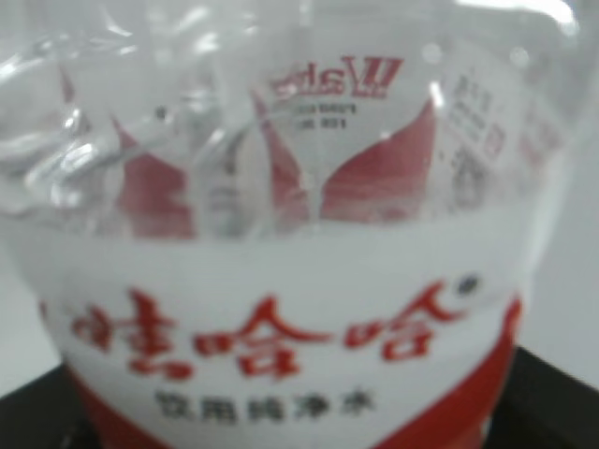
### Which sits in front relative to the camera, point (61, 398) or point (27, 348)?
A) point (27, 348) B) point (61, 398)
B) point (61, 398)

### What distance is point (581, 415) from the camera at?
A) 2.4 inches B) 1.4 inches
A) 2.4 inches

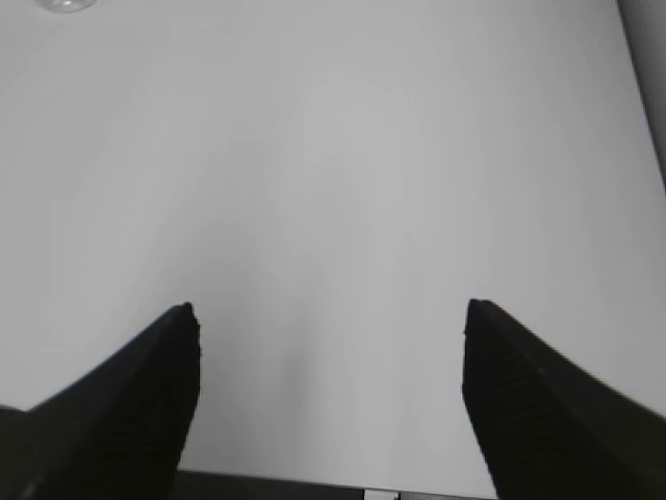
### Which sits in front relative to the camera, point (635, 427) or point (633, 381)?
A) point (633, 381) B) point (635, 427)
B) point (635, 427)

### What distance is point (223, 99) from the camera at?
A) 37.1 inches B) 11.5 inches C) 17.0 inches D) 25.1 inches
C) 17.0 inches

